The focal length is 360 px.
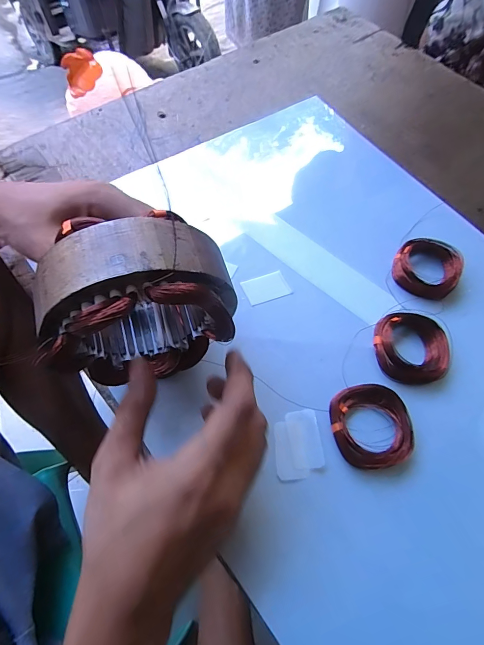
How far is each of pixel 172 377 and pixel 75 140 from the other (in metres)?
0.320

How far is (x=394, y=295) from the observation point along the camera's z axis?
0.354m

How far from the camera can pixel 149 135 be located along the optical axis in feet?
1.417

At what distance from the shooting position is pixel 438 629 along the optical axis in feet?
0.897

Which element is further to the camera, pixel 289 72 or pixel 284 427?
pixel 289 72

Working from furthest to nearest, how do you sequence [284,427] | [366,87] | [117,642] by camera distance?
[366,87] > [284,427] > [117,642]

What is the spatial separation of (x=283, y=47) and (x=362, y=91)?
0.462 feet

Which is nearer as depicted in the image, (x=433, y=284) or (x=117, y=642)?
(x=117, y=642)

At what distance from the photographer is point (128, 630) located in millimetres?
181

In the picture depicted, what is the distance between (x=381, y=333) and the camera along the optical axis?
0.325 m

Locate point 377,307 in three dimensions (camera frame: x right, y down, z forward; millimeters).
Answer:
(129, -15, 343)

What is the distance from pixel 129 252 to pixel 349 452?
0.218 metres

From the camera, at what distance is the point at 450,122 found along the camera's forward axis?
48.2 centimetres

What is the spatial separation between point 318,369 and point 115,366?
0.539 ft

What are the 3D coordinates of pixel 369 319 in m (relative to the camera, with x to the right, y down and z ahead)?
(0.119, -0.003, 0.335)

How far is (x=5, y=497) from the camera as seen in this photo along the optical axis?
1.260ft

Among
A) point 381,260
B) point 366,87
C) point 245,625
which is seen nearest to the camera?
point 381,260

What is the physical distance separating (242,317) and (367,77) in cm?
43.9

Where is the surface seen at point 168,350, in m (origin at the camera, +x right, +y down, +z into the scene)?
(-0.055, 0.021, 0.269)

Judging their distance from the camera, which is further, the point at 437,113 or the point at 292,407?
the point at 437,113

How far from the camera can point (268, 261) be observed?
36.3cm

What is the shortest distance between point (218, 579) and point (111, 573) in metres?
0.393

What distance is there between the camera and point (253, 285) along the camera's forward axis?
35.0 cm
